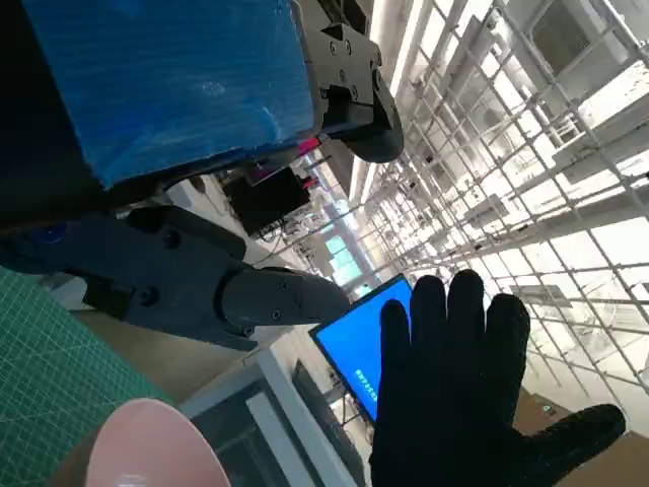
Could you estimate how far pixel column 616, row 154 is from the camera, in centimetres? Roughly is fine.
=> Depth: 258 cm.
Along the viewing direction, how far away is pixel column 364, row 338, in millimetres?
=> It's roughly 1208 mm from the lens.
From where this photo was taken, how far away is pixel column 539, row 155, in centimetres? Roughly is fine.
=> It's 326 cm away.
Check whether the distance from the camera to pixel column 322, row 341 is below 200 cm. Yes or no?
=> yes
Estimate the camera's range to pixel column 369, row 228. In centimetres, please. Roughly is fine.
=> It's 532 cm away.
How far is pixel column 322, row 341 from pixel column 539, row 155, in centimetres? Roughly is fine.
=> Close to 292 cm.
